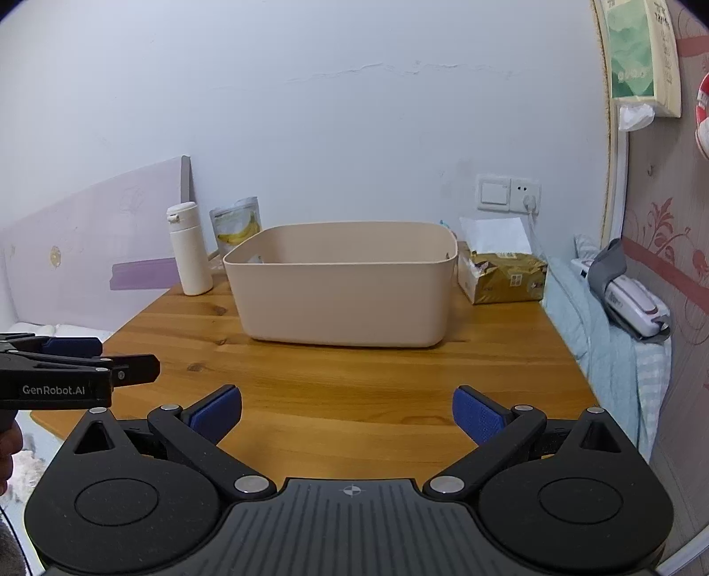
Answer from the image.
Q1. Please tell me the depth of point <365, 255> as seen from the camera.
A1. 555 mm

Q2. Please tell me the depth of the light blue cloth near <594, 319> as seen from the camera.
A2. 473 mm

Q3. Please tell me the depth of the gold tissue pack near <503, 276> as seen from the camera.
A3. 480 mm

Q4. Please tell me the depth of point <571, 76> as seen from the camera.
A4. 548 mm

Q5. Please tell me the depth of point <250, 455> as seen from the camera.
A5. 277 mm

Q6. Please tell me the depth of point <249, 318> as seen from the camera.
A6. 423 mm

